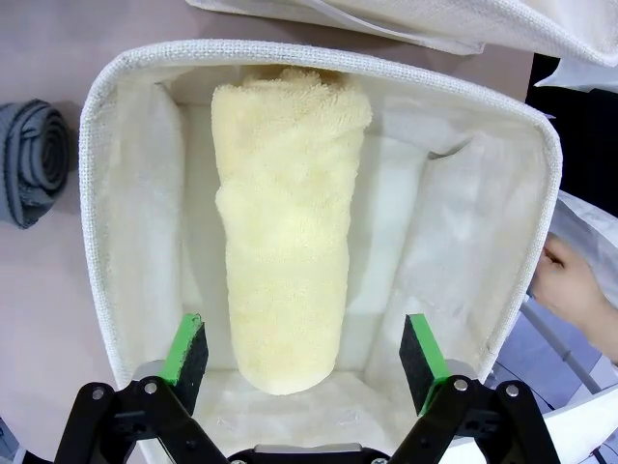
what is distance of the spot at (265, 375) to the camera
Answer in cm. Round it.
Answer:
Estimated at 23 centimeters.
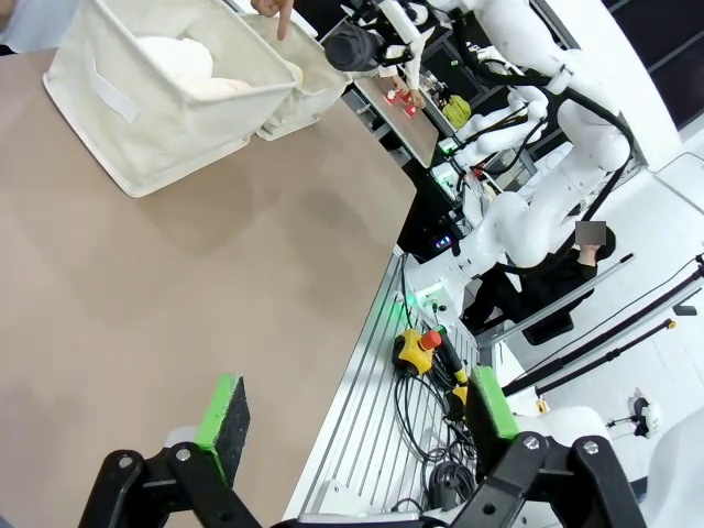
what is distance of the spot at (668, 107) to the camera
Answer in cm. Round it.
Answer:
Estimated at 302 centimeters.
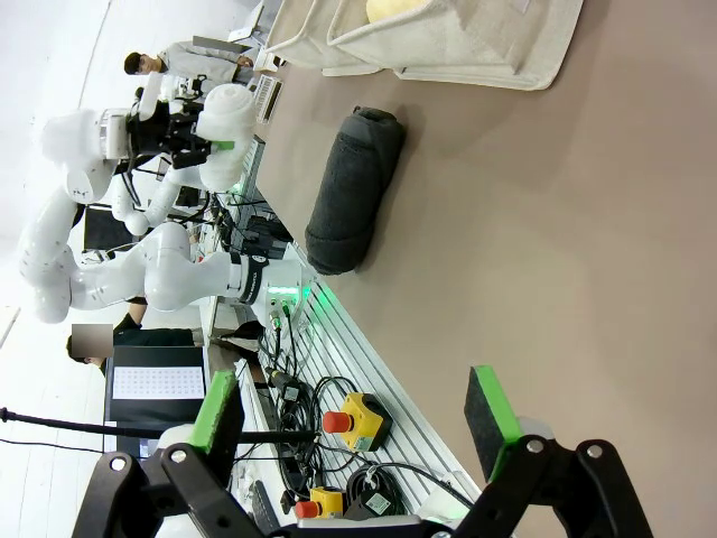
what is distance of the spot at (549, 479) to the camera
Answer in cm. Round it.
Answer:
Estimated at 10 centimeters.
